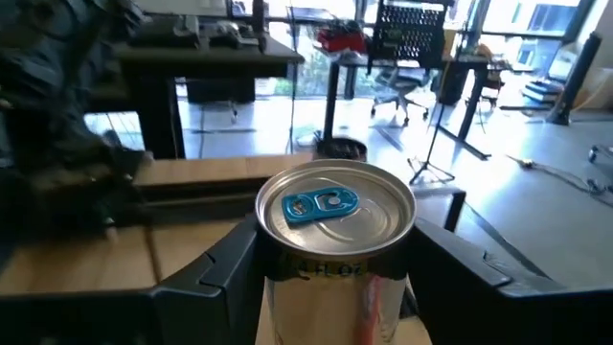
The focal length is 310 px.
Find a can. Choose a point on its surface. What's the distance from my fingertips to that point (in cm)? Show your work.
Where the fingertips would meet: pixel (342, 226), depth ≈ 10.9 cm
Can: pixel (337, 271), depth ≈ 8.4 cm
Ahead = object depth - fingertip depth = 8.4 - 10.9 = -2.5 cm
Right of the fingertips ≈ -0.4 cm
Down from the fingertips ≈ 0.8 cm
Distance = √(ahead² + right² + down²) = √((-2.5)² + (-0.4)² + 0.8²) = 2.7 cm
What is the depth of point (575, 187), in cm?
238.4
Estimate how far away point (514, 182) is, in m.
2.380
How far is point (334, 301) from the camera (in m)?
0.089
